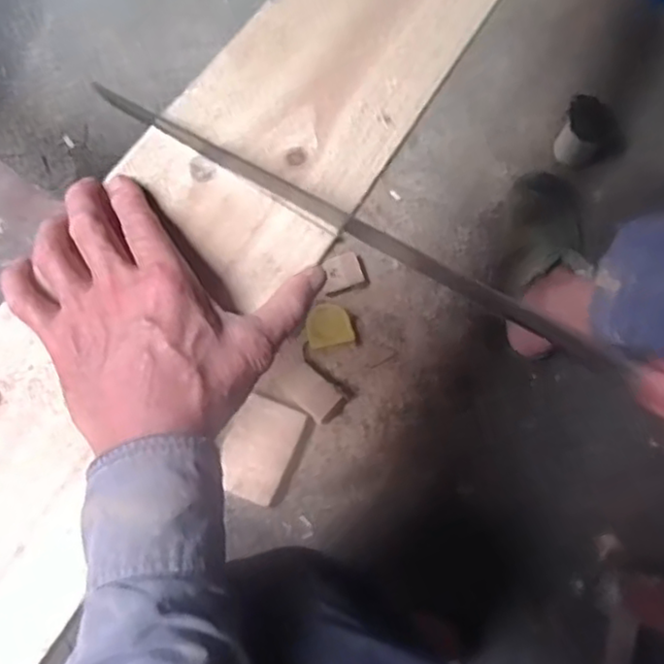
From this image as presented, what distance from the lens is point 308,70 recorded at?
0.443 metres

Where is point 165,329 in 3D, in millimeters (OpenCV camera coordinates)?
(-84, -1, 344)

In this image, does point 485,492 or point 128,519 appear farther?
point 485,492

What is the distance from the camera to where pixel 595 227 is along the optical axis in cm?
95.7

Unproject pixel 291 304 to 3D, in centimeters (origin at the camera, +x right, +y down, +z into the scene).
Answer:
(-2.2, -1.5, 38.0)

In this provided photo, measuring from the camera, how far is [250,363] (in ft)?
1.180

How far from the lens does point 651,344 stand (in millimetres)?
643

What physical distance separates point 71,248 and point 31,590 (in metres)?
0.181

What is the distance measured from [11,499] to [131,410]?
0.090 meters

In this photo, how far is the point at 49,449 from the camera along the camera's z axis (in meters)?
0.366

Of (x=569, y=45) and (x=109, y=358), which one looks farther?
(x=569, y=45)

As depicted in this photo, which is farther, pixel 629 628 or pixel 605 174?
pixel 605 174

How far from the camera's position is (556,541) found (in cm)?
83.5

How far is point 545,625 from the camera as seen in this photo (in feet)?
2.642

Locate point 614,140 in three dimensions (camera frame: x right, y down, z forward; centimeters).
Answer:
(39.4, -26.7, 95.0)

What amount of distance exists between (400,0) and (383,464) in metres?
0.557

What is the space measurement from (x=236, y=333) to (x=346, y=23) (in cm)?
23.6

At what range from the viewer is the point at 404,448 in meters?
0.865

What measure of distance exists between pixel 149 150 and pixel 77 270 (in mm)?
95

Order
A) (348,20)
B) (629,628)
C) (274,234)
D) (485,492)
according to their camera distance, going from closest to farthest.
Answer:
1. (274,234)
2. (348,20)
3. (629,628)
4. (485,492)

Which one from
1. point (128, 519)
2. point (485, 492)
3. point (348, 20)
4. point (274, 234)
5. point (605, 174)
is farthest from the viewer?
point (605, 174)

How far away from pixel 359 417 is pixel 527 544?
0.257 metres

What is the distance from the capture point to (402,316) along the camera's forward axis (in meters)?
0.898
